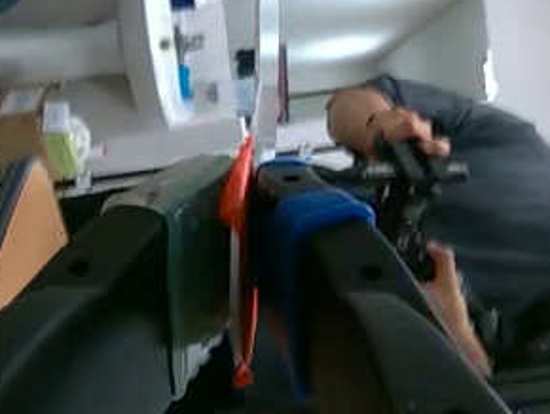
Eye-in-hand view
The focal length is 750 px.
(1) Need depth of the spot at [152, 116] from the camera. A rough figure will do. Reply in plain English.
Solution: The z-distance from the camera to the spot at [152, 116] is 2.3 m.
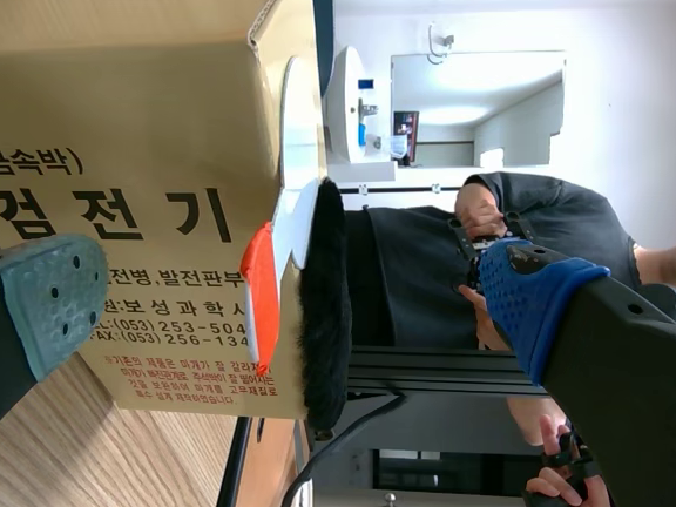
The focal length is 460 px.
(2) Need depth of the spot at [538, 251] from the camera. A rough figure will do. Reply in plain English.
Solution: The z-distance from the camera to the spot at [538, 251] is 0.1 m.
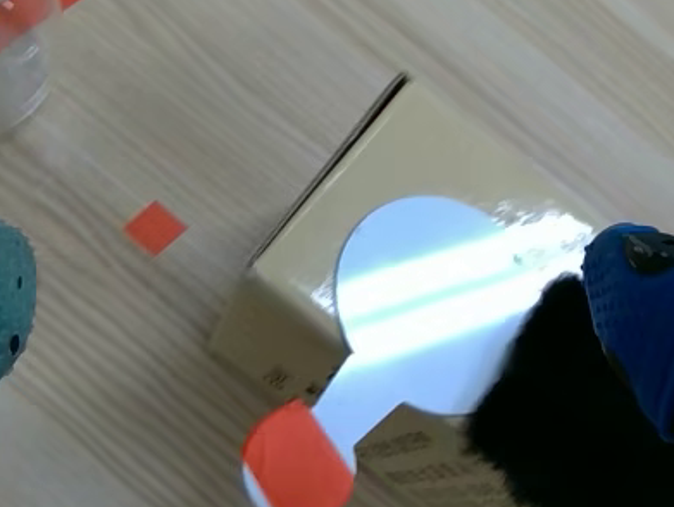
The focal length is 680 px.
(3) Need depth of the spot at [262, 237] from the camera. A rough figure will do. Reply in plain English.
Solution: The z-distance from the camera to the spot at [262, 237] is 0.3 m.
